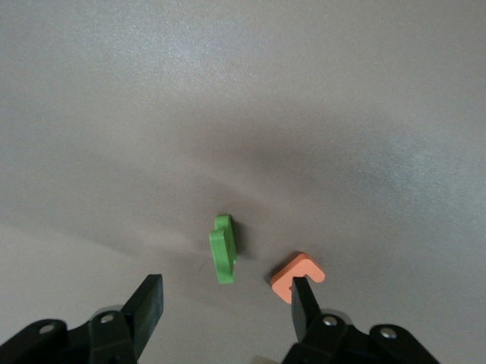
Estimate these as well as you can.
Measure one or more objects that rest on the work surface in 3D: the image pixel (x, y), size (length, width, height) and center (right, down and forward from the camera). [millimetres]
green foam piece: [222, 243], [31, 11, 28], [-10, 38, 173] mm

